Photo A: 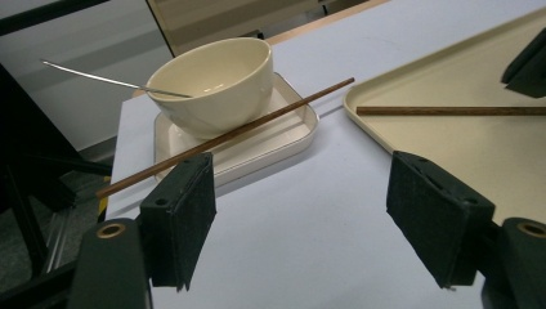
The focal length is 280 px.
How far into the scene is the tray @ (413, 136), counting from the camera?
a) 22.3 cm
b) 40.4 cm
a)
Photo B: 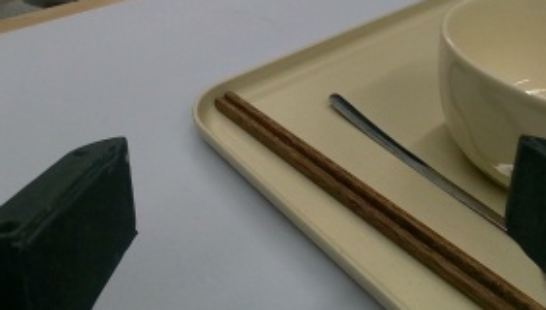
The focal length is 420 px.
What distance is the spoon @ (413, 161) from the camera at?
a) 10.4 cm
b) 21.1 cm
b)
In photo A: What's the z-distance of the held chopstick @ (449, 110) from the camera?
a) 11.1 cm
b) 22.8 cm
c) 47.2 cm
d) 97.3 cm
b)
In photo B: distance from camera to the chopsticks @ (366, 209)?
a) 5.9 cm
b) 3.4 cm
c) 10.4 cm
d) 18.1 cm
d)
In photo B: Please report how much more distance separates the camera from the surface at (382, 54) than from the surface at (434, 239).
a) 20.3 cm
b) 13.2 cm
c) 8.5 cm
b)
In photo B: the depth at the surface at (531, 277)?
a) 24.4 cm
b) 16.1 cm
b)
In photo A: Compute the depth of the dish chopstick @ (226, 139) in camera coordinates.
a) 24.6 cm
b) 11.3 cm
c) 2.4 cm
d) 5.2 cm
a)
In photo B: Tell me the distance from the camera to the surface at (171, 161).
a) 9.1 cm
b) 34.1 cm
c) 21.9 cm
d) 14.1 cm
c)
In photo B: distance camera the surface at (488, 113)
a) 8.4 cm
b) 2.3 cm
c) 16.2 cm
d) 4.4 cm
c)
